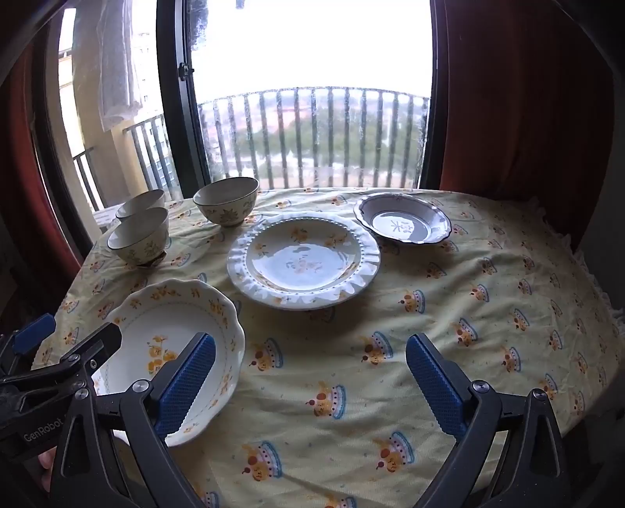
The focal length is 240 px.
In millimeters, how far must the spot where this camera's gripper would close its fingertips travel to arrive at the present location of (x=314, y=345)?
132

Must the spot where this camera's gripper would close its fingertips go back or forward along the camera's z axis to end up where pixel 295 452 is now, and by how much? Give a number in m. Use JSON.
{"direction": "forward", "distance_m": 0.038}

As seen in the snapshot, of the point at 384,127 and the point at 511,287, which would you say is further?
the point at 384,127

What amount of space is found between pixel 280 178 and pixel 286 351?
642 millimetres

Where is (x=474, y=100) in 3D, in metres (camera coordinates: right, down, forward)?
(0.403, -0.414, 0.380)

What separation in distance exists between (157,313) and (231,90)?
650 mm

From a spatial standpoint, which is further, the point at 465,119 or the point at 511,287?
the point at 465,119

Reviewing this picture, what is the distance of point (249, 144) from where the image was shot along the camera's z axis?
672mm

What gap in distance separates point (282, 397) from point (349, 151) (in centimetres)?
70.8

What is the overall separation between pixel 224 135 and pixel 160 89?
0.269m

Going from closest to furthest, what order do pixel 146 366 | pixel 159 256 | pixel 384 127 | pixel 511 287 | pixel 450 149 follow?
pixel 146 366
pixel 511 287
pixel 159 256
pixel 450 149
pixel 384 127

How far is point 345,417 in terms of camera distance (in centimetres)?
19.0

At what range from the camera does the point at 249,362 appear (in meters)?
0.239

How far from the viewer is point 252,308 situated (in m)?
0.293

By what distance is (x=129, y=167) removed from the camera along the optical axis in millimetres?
1841

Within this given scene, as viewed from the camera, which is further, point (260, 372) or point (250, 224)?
point (250, 224)

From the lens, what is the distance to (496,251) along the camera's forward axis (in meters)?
0.352

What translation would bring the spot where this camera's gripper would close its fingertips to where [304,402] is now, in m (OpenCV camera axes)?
(-0.007, 0.091, 0.074)

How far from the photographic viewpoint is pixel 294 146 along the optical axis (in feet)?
2.244

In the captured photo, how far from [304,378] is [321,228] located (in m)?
0.238

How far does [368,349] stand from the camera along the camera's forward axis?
0.803 ft

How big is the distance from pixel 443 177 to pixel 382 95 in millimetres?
304

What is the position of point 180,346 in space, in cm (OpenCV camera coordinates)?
(-15.5, 9.3, 24.6)

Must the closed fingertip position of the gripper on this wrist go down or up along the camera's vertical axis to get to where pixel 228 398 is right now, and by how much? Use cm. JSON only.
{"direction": "down", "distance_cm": 7.2}

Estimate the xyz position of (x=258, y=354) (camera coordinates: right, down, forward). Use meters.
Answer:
(-0.057, 0.094, 0.246)

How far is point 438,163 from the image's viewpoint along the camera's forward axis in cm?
62.8

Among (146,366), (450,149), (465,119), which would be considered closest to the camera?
(146,366)
